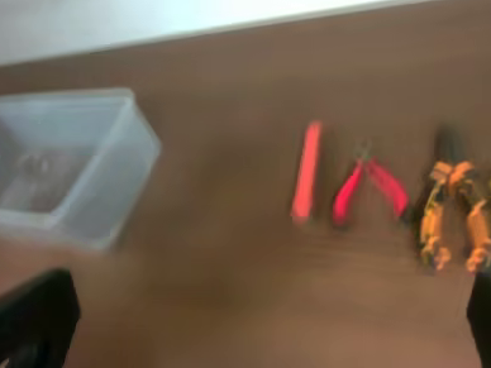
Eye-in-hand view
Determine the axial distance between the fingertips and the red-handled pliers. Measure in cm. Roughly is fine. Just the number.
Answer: 30
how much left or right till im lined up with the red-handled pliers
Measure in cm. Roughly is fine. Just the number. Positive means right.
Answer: 12
